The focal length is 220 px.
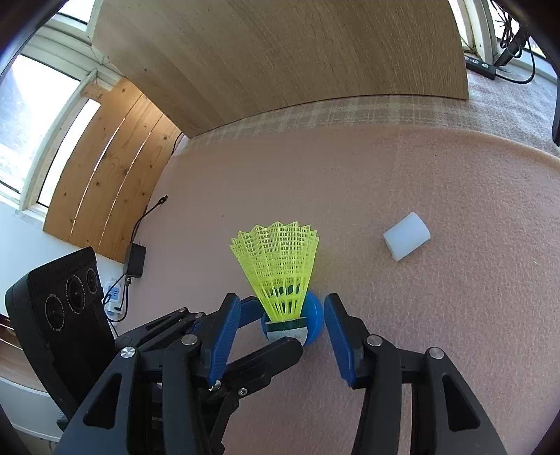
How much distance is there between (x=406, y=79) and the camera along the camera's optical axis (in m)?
0.142

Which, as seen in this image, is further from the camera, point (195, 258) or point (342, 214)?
point (195, 258)

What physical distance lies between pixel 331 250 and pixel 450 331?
10.8cm

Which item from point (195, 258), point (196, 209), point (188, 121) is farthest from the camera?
point (188, 121)

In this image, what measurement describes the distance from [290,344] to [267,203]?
0.153 metres

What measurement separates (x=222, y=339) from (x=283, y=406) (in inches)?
4.54

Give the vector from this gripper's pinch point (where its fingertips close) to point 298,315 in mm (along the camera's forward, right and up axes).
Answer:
(1, 10, -9)

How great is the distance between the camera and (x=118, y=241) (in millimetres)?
447

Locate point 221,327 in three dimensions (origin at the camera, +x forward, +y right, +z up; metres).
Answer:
(0.087, -0.026, -0.037)

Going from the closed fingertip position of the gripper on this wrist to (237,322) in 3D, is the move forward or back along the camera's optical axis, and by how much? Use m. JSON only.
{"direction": "back", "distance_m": 0.024}

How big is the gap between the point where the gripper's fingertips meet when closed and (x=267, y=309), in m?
0.011

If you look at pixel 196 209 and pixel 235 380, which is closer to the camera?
pixel 235 380

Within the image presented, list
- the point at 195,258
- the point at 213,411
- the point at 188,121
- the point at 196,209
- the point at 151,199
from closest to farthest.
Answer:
the point at 213,411 → the point at 195,258 → the point at 196,209 → the point at 188,121 → the point at 151,199

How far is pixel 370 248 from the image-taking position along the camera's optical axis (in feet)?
0.481

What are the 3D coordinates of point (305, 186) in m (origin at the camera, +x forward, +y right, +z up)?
(0.199, 0.023, 0.054)

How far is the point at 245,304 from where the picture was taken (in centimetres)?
14.7

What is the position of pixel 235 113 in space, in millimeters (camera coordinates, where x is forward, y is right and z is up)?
(314, -78, 221)

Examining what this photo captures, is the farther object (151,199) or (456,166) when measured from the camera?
(151,199)

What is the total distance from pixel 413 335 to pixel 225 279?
0.607 feet

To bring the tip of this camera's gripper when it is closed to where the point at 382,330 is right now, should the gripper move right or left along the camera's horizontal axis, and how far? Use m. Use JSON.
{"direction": "right", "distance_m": 0.066}

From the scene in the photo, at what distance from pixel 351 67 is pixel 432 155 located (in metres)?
0.127

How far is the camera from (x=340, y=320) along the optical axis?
0.093 meters

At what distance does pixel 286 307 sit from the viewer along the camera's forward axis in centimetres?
12.8

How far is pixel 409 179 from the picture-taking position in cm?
14.1

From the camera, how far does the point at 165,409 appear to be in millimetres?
41

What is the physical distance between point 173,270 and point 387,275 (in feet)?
0.950

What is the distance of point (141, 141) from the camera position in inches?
17.12
